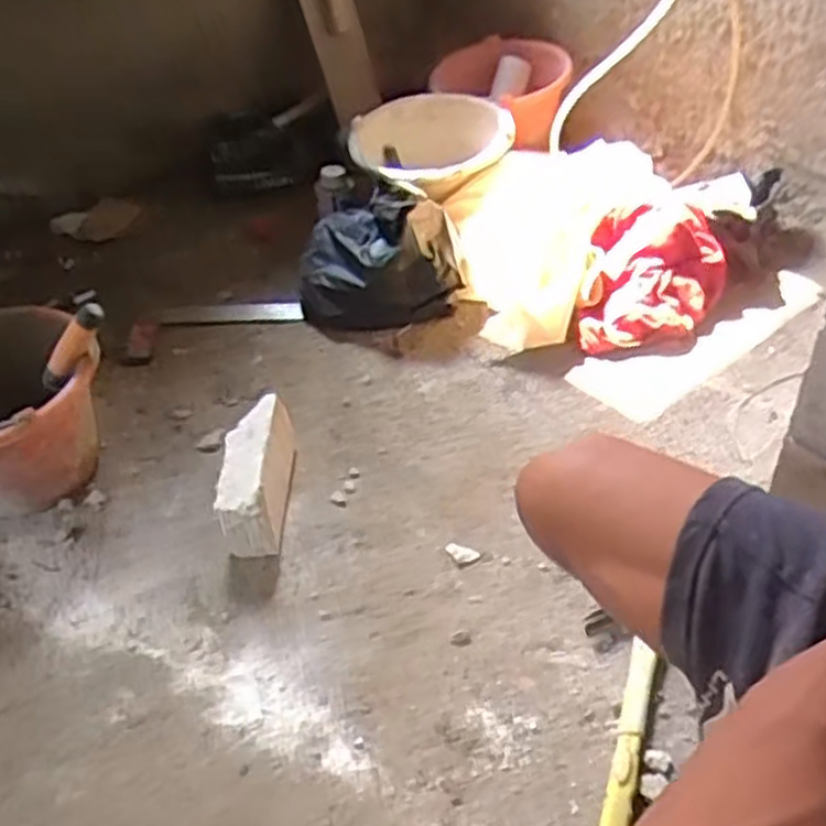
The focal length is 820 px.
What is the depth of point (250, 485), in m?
0.907
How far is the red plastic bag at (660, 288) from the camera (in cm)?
111.3
